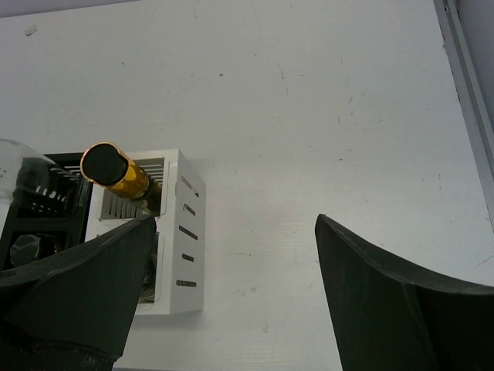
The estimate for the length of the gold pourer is 9 centimeters.
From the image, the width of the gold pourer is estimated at 4 centimeters.
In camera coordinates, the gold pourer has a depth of 30 centimeters.
